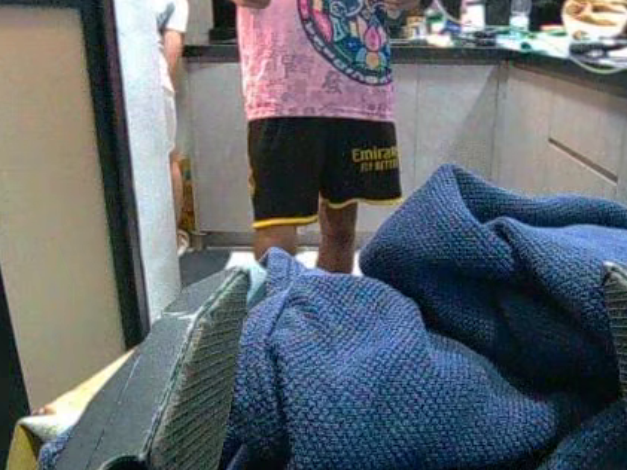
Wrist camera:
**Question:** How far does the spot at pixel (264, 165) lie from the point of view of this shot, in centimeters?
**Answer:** 116.0 cm.

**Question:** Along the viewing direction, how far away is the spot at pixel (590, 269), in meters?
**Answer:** Depth: 0.108 m.

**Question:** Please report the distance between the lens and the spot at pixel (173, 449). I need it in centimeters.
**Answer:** About 7.5 cm from the camera.

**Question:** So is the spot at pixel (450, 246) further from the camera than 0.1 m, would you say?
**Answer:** Yes.

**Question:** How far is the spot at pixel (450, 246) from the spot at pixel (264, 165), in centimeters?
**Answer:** Somewhere around 104.9 cm.

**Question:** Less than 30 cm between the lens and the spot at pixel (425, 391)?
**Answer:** Yes.

